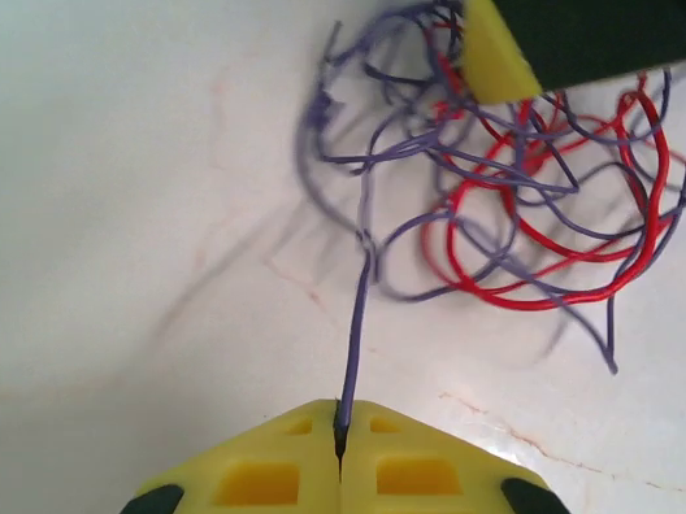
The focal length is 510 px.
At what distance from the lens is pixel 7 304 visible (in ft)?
0.422

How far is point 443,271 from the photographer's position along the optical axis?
0.165 metres

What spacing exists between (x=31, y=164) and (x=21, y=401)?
0.065 m

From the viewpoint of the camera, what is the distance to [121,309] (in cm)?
13.6

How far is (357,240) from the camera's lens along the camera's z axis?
161 millimetres

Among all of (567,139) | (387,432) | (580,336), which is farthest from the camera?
(567,139)

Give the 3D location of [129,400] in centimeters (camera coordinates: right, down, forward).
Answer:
(-5.4, 3.6, 12.9)

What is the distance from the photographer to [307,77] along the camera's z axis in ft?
0.576

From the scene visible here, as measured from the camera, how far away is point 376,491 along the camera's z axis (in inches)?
2.52

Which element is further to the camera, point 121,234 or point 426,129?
point 426,129

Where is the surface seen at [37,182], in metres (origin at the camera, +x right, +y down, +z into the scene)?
(-0.086, -0.021, 0.140)

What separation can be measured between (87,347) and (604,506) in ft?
0.503

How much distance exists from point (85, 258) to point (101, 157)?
0.103 feet

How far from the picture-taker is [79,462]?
0.122 meters

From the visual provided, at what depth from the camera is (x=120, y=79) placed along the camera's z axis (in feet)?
0.515

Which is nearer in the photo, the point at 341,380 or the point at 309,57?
the point at 341,380

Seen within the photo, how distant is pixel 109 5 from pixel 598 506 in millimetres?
219
